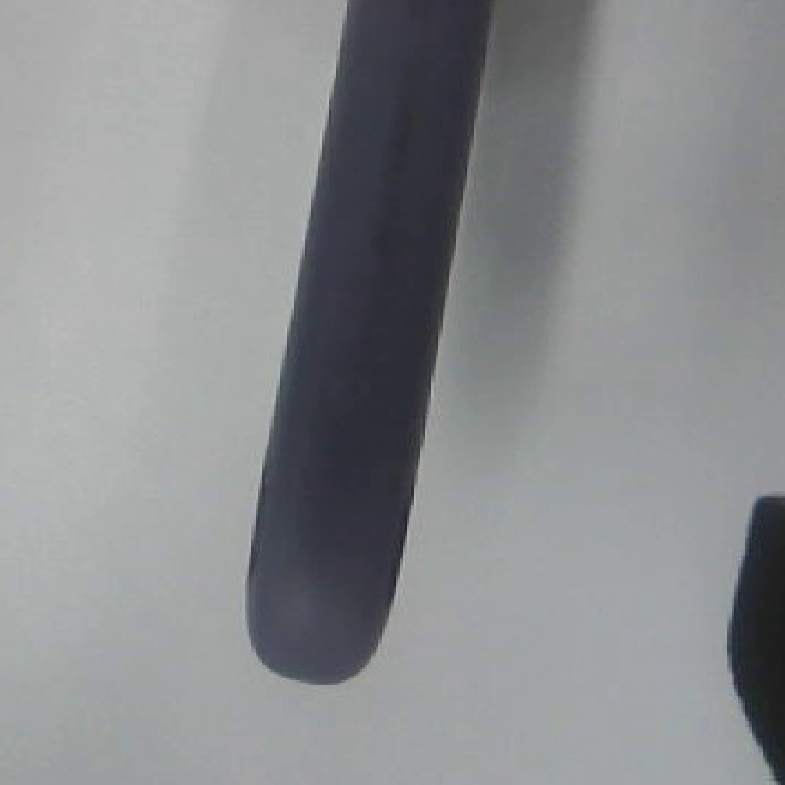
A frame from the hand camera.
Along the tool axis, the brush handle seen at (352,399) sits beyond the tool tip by 7.4 centimetres.
